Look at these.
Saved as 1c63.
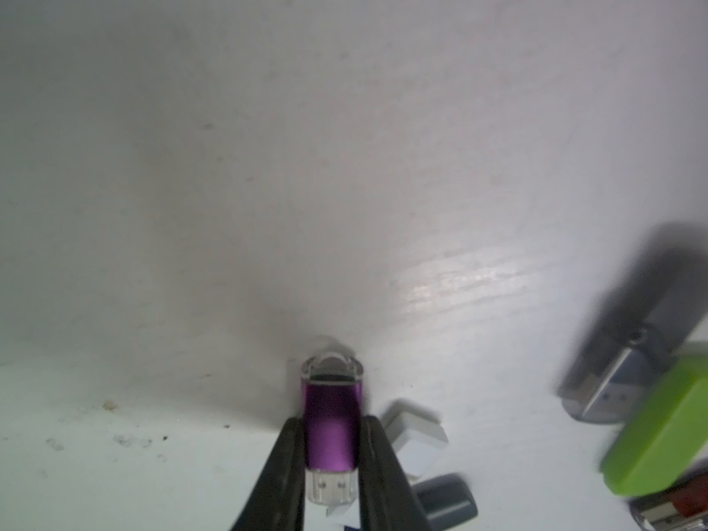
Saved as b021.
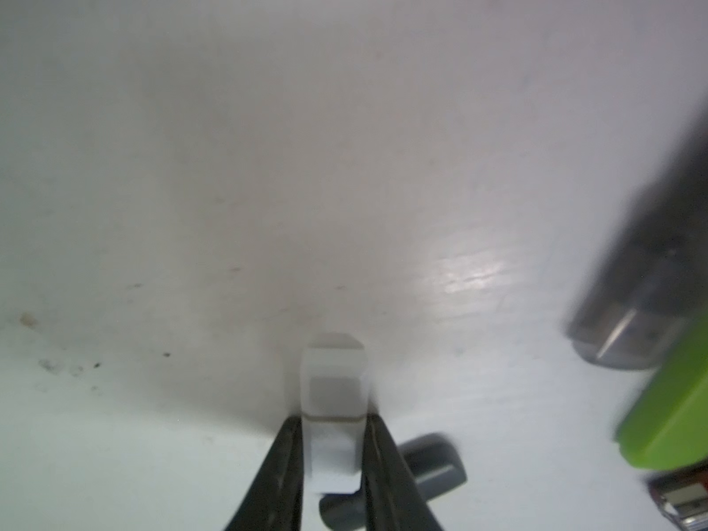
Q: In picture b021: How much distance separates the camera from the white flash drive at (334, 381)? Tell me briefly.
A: 3.3 inches, roughly.
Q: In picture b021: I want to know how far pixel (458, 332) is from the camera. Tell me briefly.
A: Roughly 3.2 inches.
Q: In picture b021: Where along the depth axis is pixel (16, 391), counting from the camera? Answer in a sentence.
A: Pixel (16, 391) sits about 3.3 inches away.
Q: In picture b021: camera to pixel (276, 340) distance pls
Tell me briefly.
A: About 3.1 inches.
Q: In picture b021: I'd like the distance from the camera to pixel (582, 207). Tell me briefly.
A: Looks like 2.5 inches.
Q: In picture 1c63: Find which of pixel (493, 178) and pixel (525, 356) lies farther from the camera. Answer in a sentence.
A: The farther one is pixel (525, 356).
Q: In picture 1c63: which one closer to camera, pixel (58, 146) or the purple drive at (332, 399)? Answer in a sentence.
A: The closer one is pixel (58, 146).
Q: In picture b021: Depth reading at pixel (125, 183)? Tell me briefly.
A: Roughly 2.3 inches from the viewpoint.
